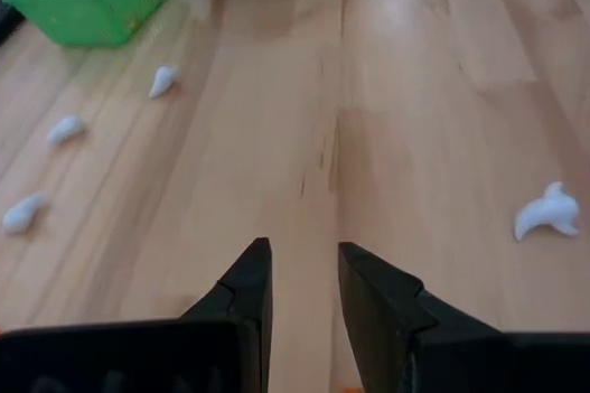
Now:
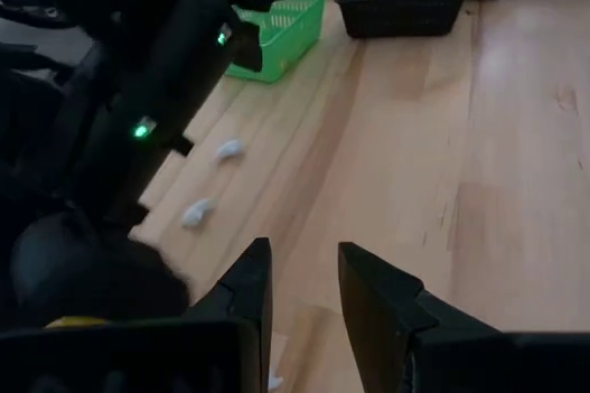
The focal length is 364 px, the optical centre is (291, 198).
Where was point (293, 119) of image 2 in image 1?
[147, 80]
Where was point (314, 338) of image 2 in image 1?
hidden
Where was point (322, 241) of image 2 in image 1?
[184, 213]
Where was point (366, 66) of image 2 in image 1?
[228, 8]
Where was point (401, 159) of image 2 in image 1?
[271, 100]
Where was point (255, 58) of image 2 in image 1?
moved
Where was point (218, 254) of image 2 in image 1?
[56, 259]
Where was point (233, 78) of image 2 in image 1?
[74, 46]
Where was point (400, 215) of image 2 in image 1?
[273, 163]
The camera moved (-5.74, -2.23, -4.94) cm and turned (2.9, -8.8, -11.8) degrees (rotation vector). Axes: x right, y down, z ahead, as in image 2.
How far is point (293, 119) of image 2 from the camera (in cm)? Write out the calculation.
Match in image 1: (147, 80)
Lens distortion: small
With the camera's turn undone = (147, 80) rotated by (-2.9, 8.8, 11.8) degrees = (233, 85)
Shift in x = 233 − 293 = -60 px
Pixels from centre = 233 − 291 = -58 px
Depth = (focal length × move right − pixels from centre × move ahead) ÷ shift = (364 × (-5.74) − (-58) × (-4.94)) ÷ (-60) = (-2089.36 − 286.52) ÷ (-60) = -2375.88 ÷ (-60) = 39.6 cm
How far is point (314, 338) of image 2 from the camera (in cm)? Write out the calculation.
Match in image 1: hidden, so can't triangulate
Depth by eye ≈ 23.3 cm
